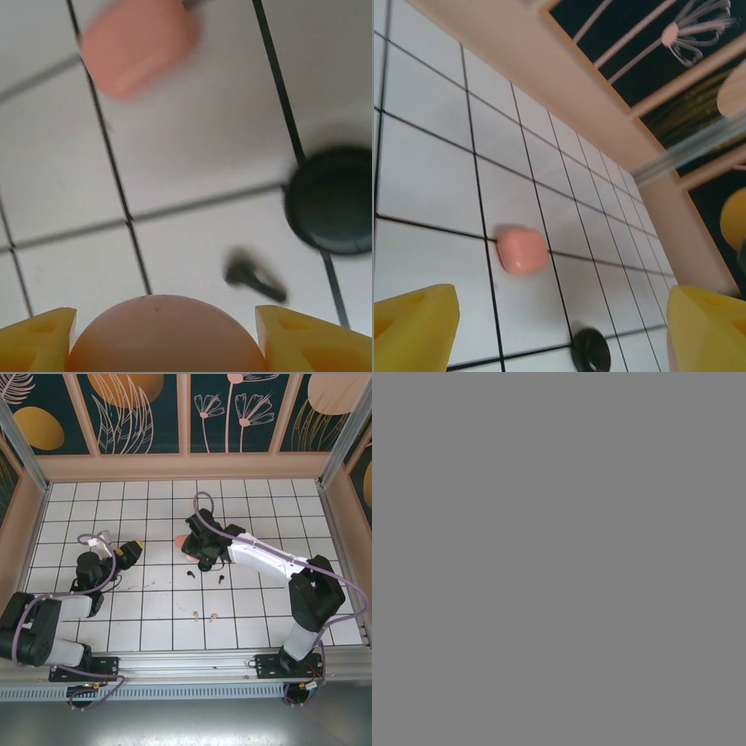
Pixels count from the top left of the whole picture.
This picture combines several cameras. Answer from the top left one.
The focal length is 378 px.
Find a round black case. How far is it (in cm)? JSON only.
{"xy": [347, 199], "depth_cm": 15.6}
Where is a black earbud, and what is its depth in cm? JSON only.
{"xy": [255, 279], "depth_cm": 18.7}
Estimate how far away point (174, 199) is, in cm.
20.6
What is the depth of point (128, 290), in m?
0.226
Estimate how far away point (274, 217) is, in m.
0.184
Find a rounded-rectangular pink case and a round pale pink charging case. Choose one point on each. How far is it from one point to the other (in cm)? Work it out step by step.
Rounded-rectangular pink case: at (137, 36), depth ~ 18.2 cm
Round pale pink charging case: at (166, 356), depth ~ 8.8 cm
Offset in the image plane ~ 11.3 cm
Depth offset = 18.2 - 8.8 = 9.4 cm
Distance = sqrt(offset in the image plane**2 + depth offset**2) = sqrt(11.3**2 + 9.4**2) = 14.7 cm
